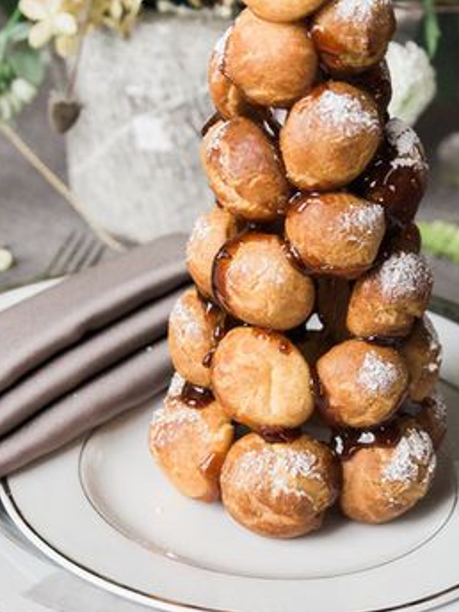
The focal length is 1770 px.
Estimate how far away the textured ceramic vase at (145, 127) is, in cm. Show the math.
Edge pixels: (152, 17), (132, 244)
True size ≈ 14.3 cm
Apparent size = √((152 − 132)² + (244 − 17)²) = 228 px
Distance from the camera = focal length × true size / apparent size = 1770 × 14.3 / 228 = 111.0 cm
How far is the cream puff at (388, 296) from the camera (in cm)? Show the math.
Edge pixels: (394, 253), (394, 342)
True size ≈ 3.8 cm
Apparent size = 342 − 253 = 89 px
Distance from the camera = focal length × true size / apparent size = 1770 × 3.8 / 89 = 75.6 cm
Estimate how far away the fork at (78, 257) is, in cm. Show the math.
Edge pixels: (85, 230), (49, 277)
True size ≈ 3.8 cm
Apparent size = √((85 − 49)² + (277 − 230)²) = 59 px
Distance from the camera = focal length × true size / apparent size = 1770 × 3.8 / 59 = 114.0 cm
